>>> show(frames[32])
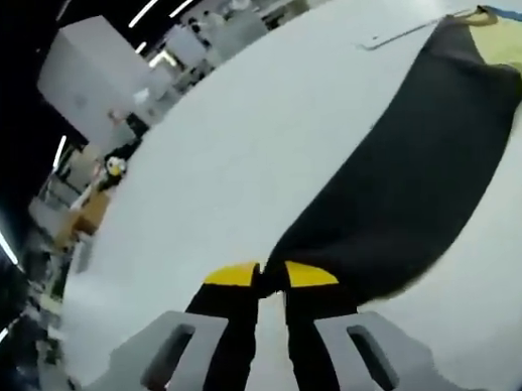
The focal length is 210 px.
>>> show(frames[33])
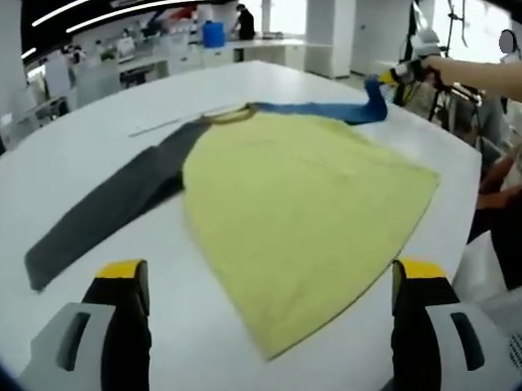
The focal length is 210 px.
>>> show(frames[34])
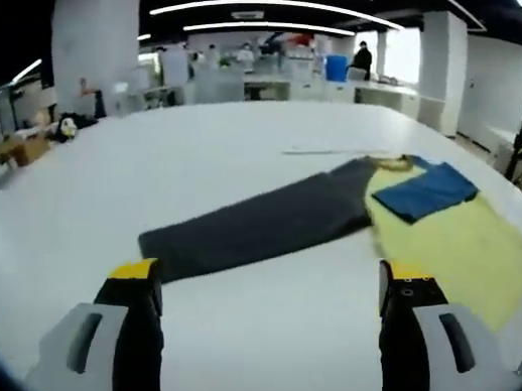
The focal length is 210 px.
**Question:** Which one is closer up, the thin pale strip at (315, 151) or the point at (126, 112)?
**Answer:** thin pale strip at (315, 151)

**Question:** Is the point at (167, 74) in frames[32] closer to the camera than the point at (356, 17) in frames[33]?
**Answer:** yes

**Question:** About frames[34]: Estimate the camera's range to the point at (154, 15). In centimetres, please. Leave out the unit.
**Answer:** 354.1

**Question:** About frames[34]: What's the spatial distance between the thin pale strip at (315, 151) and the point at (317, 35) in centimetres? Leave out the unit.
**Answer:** 650.5

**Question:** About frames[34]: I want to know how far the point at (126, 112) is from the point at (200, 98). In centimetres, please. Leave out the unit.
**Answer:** 99.5

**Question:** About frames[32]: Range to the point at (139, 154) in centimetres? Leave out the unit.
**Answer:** 82.2

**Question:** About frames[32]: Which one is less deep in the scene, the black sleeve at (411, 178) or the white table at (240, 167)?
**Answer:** black sleeve

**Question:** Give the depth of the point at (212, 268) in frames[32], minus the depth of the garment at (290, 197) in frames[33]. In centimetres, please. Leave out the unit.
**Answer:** -5.7

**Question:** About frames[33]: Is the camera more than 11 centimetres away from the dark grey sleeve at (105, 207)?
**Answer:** yes

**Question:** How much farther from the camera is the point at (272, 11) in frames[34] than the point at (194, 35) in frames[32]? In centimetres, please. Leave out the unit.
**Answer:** 279.3

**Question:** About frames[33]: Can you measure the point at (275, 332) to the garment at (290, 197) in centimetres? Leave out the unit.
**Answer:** 16.2

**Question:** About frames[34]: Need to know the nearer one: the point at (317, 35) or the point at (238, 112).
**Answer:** point at (238, 112)

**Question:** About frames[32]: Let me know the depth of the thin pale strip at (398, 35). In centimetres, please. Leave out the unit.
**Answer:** 21.4

